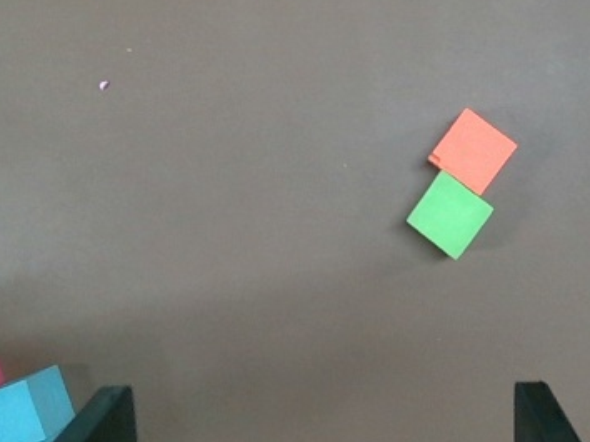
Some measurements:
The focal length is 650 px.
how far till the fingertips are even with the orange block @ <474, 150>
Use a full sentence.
In the pointing direction, the distance still to close between the jaws and the orange block @ <474, 150> is 17.1 inches.

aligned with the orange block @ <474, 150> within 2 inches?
No

